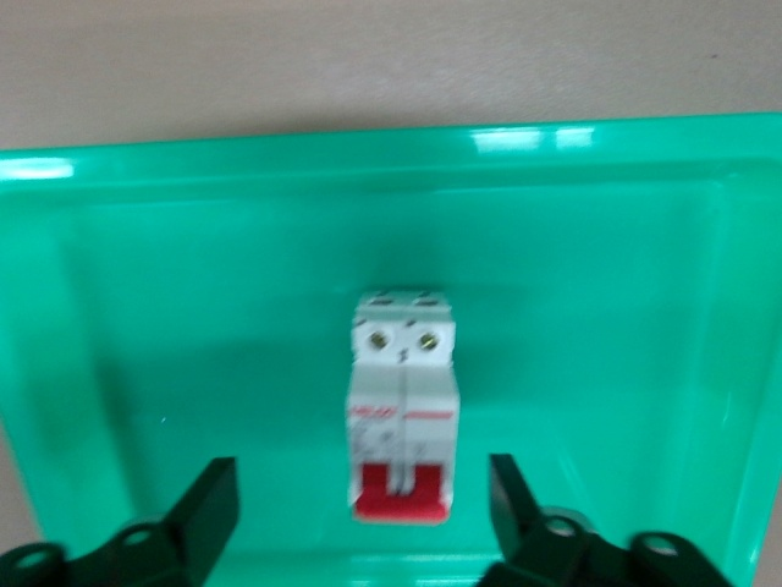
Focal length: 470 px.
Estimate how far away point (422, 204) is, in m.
0.193
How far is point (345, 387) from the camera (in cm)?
22.2
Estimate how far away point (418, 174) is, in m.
0.166
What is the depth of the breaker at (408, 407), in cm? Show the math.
True size ≈ 3.6 cm
Opposite edges: (347, 407), (458, 407)
Apparent size = 458 - 347 = 111 px
Distance from the camera = focal length · true size / apparent size = 470 · 3.6 / 111 = 15.2 cm
